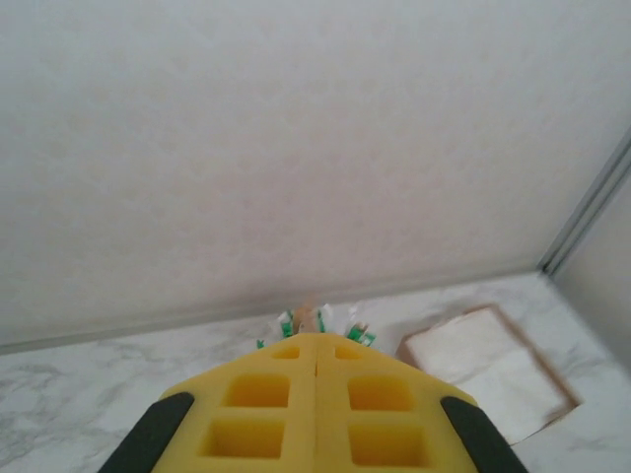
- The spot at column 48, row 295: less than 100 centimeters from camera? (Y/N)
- Y.
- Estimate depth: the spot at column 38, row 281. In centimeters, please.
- Around 59.6 centimeters.
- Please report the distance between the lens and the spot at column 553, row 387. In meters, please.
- Around 0.629 meters.
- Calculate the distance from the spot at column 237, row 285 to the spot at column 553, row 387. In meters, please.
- Around 0.567 meters.
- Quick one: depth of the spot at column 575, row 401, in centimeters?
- Around 60.2 centimeters.
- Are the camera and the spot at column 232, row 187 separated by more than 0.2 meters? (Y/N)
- Y.
